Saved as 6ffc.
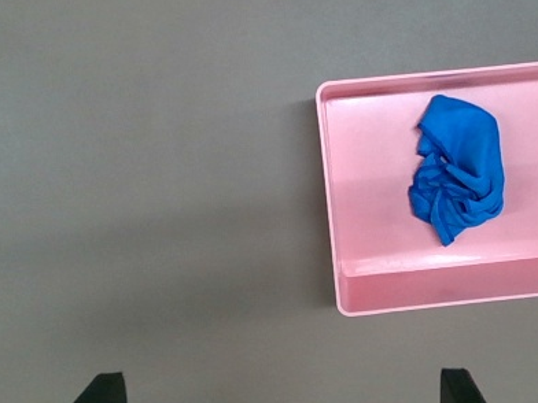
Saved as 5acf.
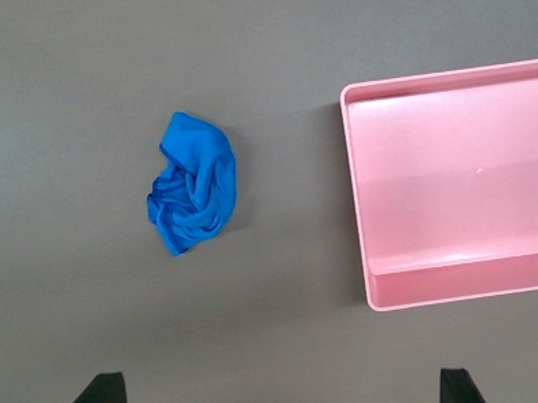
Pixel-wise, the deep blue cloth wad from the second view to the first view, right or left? Right.
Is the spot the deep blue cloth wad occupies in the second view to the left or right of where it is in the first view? Left.
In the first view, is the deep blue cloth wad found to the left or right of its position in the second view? Right.
